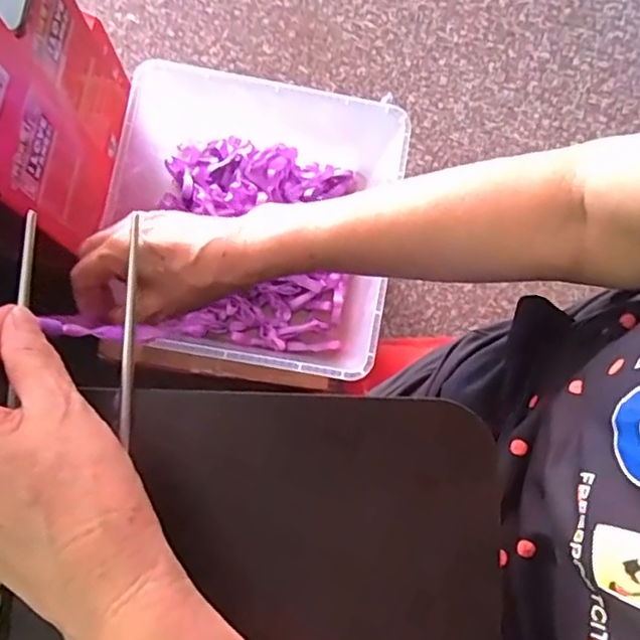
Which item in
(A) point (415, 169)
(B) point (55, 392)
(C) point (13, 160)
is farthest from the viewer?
(A) point (415, 169)

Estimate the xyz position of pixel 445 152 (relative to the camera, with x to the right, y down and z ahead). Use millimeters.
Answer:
(229, -307, 1118)

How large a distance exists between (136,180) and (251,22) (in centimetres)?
54.5

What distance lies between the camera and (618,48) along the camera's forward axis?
116.6cm

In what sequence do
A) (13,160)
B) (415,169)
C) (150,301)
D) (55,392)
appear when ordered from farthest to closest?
(415,169) > (13,160) > (150,301) > (55,392)

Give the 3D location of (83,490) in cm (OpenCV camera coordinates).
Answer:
(-8.3, 6.0, 21.4)

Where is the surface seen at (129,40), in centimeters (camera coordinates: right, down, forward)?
(-35.3, -51.7, 113.3)

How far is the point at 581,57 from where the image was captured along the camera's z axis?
1155mm

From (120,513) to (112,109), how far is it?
622 mm

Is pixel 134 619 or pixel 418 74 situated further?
pixel 418 74

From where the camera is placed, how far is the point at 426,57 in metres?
1.143

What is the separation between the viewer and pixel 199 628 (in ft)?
0.711

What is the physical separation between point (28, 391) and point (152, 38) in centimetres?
107.7

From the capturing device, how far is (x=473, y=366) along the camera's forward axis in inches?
17.15

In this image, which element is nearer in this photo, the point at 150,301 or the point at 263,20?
the point at 150,301

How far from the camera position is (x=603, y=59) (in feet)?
3.803

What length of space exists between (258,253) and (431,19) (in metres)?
0.965

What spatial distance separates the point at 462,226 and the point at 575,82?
96.2 cm

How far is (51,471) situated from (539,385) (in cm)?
28.9

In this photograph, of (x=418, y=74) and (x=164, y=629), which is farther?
(x=418, y=74)

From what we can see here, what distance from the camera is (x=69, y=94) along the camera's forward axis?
1.948ft

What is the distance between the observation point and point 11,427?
0.220m

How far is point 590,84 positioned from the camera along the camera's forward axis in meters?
1.152
